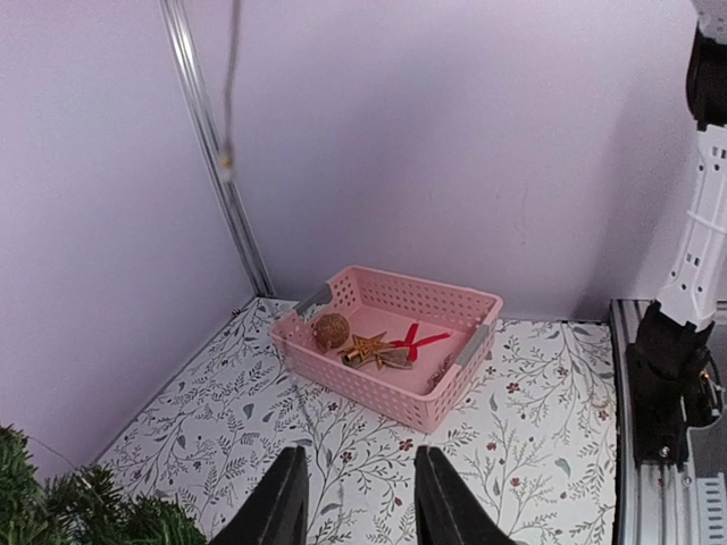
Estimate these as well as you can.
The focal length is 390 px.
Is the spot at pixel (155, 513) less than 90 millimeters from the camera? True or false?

false

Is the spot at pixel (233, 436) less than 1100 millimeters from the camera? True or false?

true

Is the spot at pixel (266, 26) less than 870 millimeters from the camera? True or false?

true

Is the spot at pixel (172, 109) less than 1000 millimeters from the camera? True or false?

true

